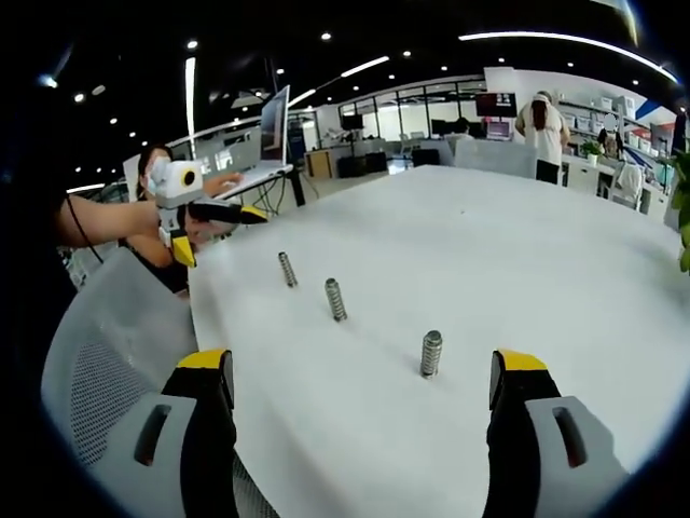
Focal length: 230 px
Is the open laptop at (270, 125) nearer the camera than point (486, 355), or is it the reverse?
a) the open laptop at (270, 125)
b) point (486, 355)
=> b
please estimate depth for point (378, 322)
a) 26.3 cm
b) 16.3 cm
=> a
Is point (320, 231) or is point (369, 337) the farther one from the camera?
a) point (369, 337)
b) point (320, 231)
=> b
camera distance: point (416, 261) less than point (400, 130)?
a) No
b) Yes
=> b
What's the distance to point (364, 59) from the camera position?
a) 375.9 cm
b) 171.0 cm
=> a
